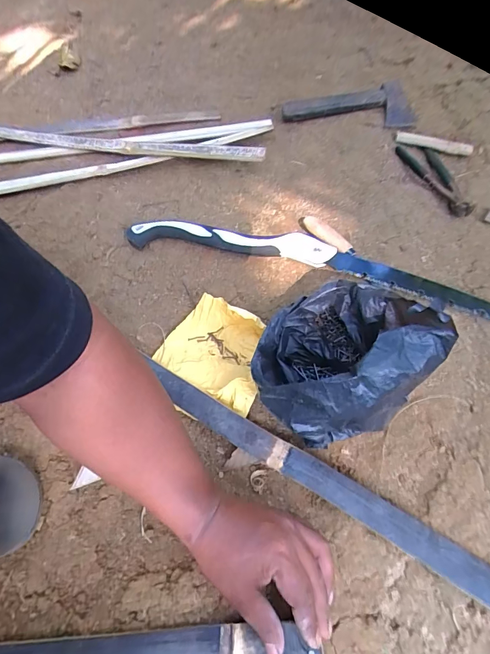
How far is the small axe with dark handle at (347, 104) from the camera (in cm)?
76.6
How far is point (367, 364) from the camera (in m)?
0.340
